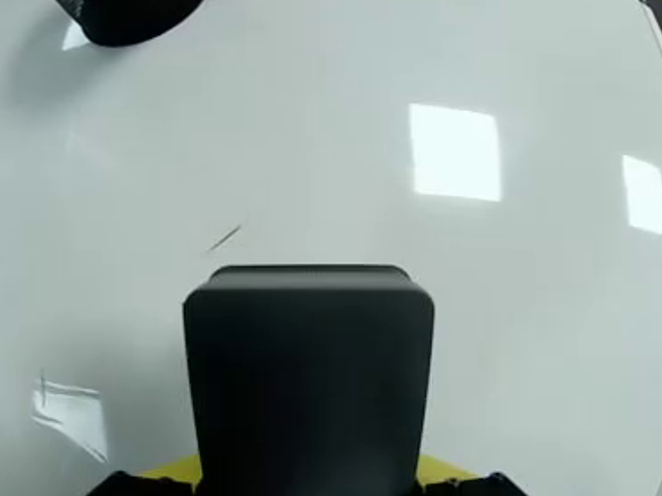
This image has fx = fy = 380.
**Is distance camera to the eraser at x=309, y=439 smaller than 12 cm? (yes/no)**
yes

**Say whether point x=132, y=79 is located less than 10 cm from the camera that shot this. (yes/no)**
no

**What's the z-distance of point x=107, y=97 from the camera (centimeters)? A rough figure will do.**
16 cm

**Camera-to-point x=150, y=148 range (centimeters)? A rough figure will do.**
16 cm

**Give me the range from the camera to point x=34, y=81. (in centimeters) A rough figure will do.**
16 cm

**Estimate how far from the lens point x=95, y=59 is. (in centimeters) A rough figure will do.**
16 cm

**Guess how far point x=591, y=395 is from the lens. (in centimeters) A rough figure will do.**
17 cm

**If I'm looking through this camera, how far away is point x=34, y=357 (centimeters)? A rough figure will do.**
15 cm

